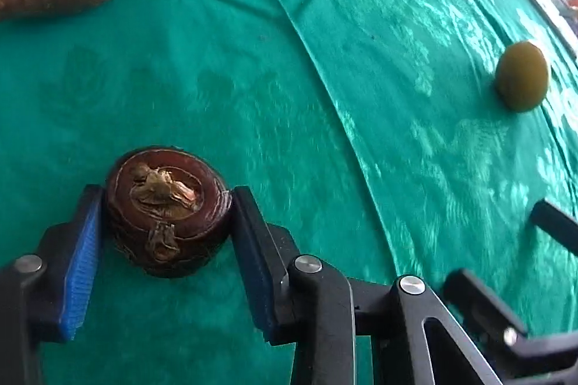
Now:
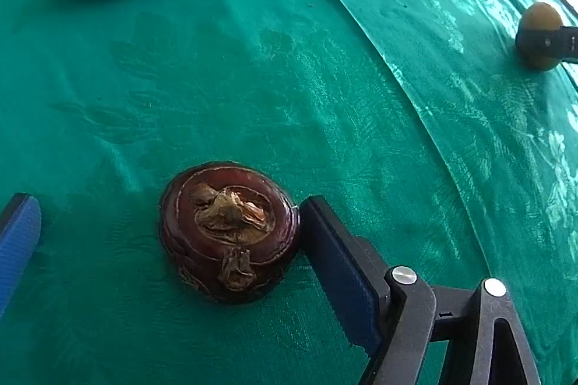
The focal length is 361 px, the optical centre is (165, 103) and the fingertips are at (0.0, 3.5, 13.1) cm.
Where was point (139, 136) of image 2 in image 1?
[56, 195]
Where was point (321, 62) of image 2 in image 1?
[262, 112]
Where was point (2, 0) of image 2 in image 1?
out of view
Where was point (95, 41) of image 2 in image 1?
[22, 80]
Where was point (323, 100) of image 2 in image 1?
[256, 160]
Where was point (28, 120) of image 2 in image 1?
out of view
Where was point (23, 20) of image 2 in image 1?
out of view
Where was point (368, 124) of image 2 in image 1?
[304, 189]
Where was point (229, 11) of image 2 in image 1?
[168, 47]
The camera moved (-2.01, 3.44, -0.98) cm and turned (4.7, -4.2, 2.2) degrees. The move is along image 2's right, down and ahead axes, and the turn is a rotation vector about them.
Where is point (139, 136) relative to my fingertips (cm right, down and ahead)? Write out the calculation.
In image 1: (56, 195)
Lens distortion: small
With the camera's turn undone = (56, 195) rotated by (-4.7, 4.2, -2.2) degrees = (86, 229)
Disparity in y = 229 - 136 = 93 px
Pixels from centre = 229 - 103 = 126 px
Depth = (focal length · move down - pixels from centre · move ahead) / disparity = (361 · 3.44 - 126 · (-0.98)) / 93 = (1241.84 - (-123.48)) / 93 = 1365.32 / 93 = 14.7 cm
Right of the camera = (x - centre x) · depth / focal length = (139 - 165) · 14.7 / 361 = -1.1 cm
Down from the camera = (y - centre y) · depth / focal length = (136 - 103) · 14.7 / 361 = 1.3 cm
Offset = (right, down, depth) - fingertips = (-1.1, 1.3, 14.7) - (0.0, 3.5, 13.1) = (-1.1, -2.2, 1.6) cm
Is that point where the fingertips would close? no
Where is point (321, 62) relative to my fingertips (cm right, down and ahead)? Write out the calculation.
In image 1: (262, 112)
Lens distortion: noticeable, but triangulation still works here
With the camera's turn undone = (262, 112) rotated by (-4.7, 4.2, -2.2) degrees = (292, 138)
Disparity in y = 138 - 62 = 76 px
Pixels from centre = 138 - 103 = 35 px
Depth = (focal length · move down - pixels from centre · move ahead) / disparity = (361 · 3.44 - 35 · (-0.98)) / 76 = (1241.84 - (-34.3)) / 76 = 1276.14 / 76 = 16.8 cm
Right of the camera ≈ 7.8 cm
Down from the camera ≈ -2.1 cm
Offset = (right, down, depth) - fingertips = (7.8, -2.1, 16.8) - (0.0, 3.5, 13.1) = (7.8, -5.6, 3.7) cm
Is that point where the fingertips would close? no
